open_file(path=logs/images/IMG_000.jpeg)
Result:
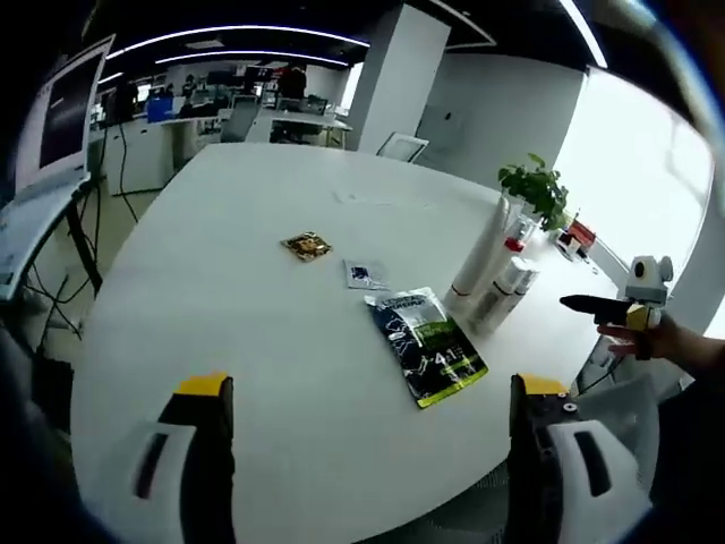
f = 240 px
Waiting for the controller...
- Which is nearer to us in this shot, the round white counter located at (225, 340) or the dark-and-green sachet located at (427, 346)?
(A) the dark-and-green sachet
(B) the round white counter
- B
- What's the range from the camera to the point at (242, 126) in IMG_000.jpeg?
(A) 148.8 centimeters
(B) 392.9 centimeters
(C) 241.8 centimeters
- A
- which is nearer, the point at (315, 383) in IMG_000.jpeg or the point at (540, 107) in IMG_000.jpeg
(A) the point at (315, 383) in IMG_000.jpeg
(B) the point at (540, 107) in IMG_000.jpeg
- A
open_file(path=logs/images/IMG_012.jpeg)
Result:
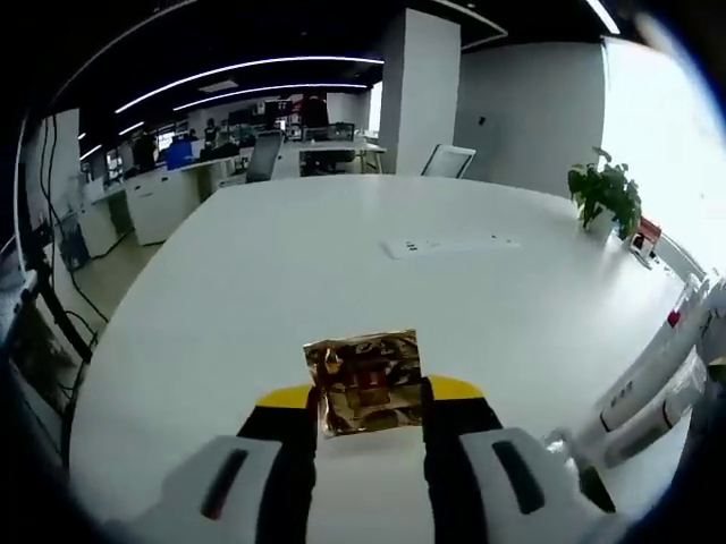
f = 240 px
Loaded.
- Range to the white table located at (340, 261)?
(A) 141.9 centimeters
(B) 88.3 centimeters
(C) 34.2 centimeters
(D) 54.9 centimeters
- C
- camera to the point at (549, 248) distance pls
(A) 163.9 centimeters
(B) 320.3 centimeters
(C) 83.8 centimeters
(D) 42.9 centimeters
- D
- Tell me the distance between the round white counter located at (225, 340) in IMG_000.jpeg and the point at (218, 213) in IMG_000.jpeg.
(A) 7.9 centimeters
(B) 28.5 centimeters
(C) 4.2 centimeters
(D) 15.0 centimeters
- B
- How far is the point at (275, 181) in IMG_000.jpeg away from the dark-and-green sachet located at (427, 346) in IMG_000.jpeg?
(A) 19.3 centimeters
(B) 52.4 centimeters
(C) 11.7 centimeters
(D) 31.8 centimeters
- B
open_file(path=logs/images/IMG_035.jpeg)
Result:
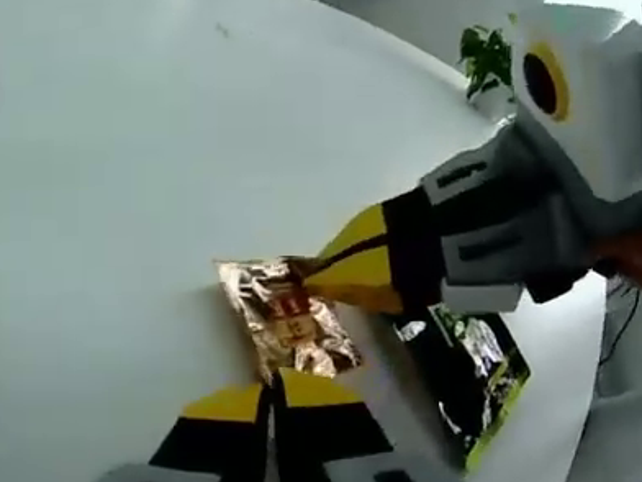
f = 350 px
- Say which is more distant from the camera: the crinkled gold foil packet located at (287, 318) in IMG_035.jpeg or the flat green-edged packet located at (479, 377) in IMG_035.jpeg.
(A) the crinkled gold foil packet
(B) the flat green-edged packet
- B
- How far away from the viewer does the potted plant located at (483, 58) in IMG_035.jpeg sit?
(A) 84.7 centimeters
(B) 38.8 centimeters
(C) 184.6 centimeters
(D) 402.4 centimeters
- A
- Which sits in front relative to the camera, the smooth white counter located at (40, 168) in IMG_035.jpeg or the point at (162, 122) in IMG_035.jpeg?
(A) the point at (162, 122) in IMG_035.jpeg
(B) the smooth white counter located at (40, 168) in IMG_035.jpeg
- B
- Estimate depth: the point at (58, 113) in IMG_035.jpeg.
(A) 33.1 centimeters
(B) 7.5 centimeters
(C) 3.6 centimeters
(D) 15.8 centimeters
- D
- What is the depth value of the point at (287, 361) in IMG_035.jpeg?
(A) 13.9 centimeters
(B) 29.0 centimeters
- A
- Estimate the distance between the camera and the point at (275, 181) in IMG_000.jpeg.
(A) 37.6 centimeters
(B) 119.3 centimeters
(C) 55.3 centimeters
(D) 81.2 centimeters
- C
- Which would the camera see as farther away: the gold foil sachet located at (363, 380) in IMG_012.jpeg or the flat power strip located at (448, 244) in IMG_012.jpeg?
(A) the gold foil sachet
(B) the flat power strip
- B
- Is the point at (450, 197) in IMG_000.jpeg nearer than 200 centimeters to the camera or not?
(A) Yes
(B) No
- A
